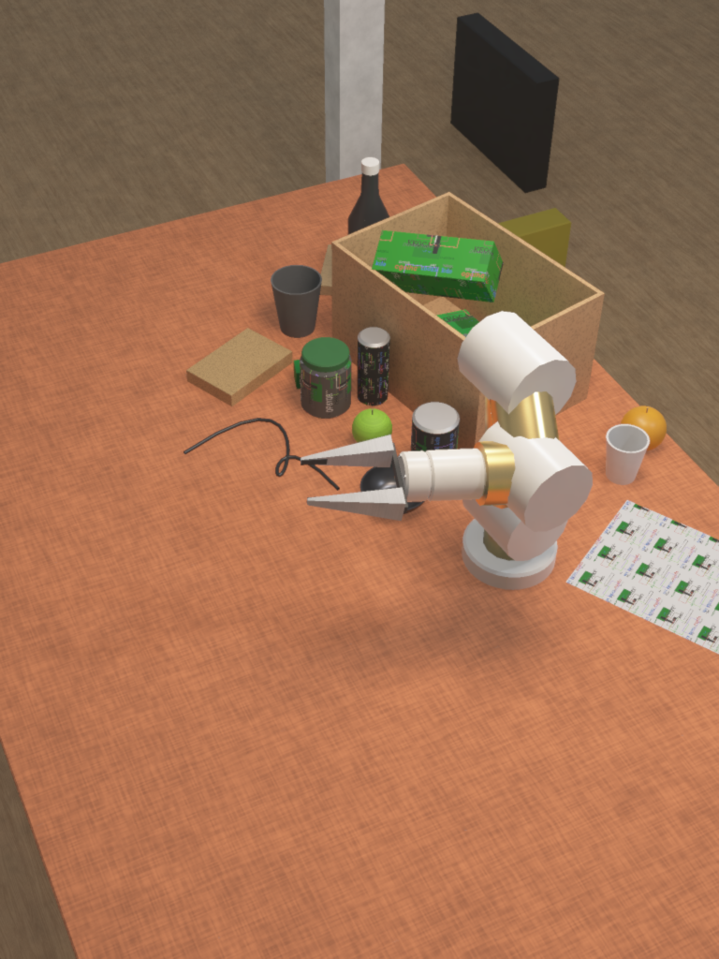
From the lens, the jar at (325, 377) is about 2.17 metres away.
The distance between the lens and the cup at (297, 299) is 2.32 metres.
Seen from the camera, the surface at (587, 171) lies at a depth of 4.62 metres.
